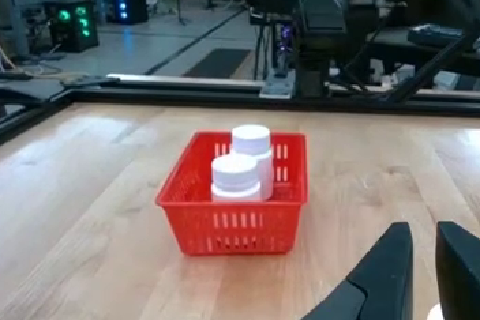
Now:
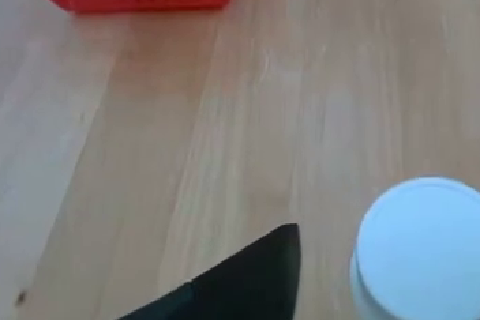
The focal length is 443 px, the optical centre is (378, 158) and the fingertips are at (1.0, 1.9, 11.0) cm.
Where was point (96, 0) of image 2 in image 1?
[209, 247]
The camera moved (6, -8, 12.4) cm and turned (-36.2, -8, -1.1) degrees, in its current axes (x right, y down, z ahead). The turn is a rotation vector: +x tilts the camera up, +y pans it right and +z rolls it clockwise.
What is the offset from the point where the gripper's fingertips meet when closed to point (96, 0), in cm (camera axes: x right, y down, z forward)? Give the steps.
Match in image 1: (209, 247)
Lens distortion: small
Without the rotation = (209, 247) rotated by (36.2, 8, 1.1) degrees = (269, -48)
Shift in x = 269 - 96 = 173 px
Pixels from centre = 269 - 378 = -109 px
Depth = (focal length * move right - pixels from centre * move ahead) / shift = (443 * 6 - (-109) * 12.4) / 173 = (2658 - (-1351.6)) / 173 = 4009.6 / 173 = 23.2 cm
Right of the camera ~ -15.0 cm
Down from the camera ~ -8.4 cm
Offset = (right, down, depth) - fingertips = (-15.0, -8.4, 23.2) - (1.0, 1.9, 11.0) = (-16.0, -10.3, 12.2) cm
Between the fingers? no
